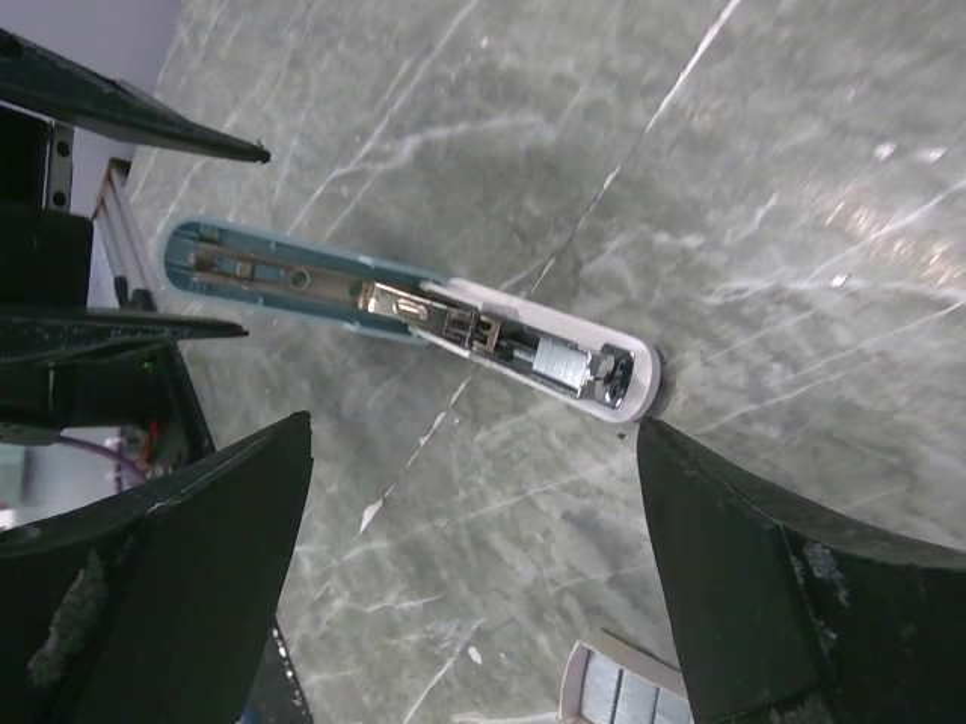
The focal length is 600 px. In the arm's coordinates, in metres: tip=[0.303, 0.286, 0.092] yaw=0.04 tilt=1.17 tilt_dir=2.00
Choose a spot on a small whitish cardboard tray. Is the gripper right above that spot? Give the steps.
Small whitish cardboard tray: pixel (598, 641)
Going straight down, the gripper lands at: (625, 436)
Gap right in the picture ≈ -0.010 m
Gap up in the picture ≈ -0.069 m
Picture right, in the arm's axes = (cos(yaw), sin(yaw)) = (cos(0.04), sin(0.04)) = (0.999, 0.040)
Picture up, in the arm's axes = (-sin(yaw), cos(yaw)) = (-0.040, 0.999)
Move = gap right · picture right + gap up · picture up = -0.010 · (0.999, 0.040) + (-0.069) · (-0.040, 0.999) = (-0.007, -0.069) m
Target = tip + move = (0.303, 0.286) + (-0.007, -0.069) = (0.296, 0.217) m
Length of the move = √((-0.007)² + (-0.069)²) = 0.069 m
Lined up (within 0.02 m)? 0.069 ≥ 0.02, so no
